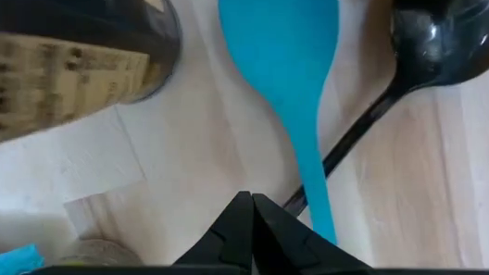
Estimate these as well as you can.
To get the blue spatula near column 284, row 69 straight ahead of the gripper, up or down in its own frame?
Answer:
up
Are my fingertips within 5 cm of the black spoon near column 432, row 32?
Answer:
no
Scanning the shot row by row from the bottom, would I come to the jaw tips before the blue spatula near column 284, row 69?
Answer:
yes
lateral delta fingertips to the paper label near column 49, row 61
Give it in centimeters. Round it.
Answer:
4 cm to the left
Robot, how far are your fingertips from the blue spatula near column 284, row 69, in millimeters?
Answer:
about 49 mm
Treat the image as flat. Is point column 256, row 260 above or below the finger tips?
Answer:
below
